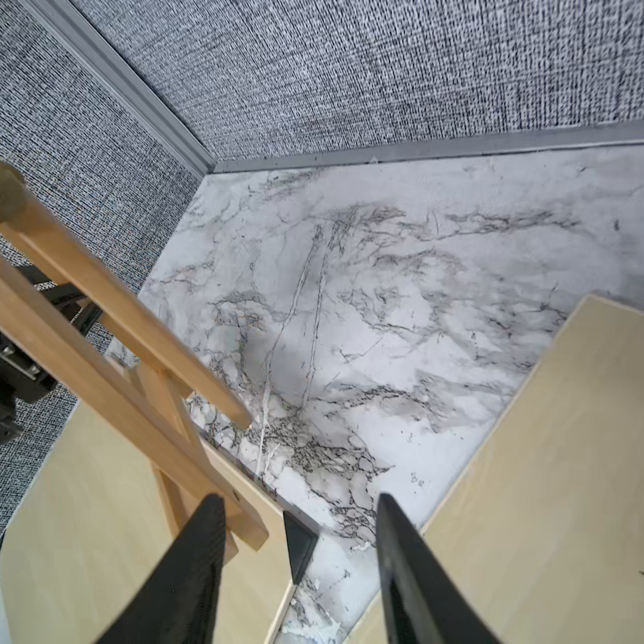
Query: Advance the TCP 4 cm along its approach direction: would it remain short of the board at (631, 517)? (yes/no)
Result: yes
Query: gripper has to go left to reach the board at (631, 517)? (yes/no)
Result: no
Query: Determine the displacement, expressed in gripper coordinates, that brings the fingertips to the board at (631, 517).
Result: right 17.4 cm, down 8.7 cm, forward 6.3 cm
